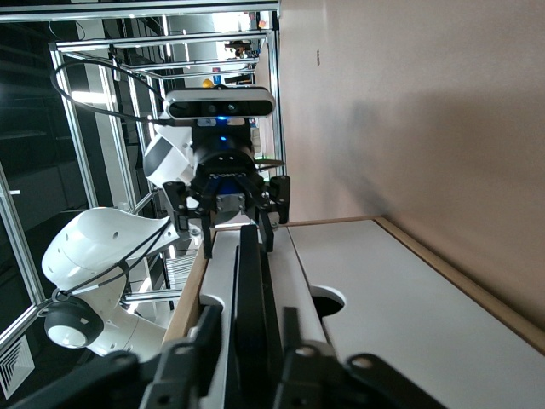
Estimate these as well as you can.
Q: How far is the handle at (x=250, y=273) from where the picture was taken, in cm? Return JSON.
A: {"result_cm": 20.6}
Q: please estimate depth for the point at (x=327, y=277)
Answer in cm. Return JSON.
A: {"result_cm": 24.7}
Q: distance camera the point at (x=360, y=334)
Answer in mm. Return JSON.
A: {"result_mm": 181}
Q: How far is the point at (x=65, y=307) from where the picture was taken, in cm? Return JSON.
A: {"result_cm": 53.6}
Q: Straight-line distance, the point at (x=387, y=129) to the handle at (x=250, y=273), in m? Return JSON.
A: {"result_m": 0.228}
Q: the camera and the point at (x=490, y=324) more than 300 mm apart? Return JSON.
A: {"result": false}
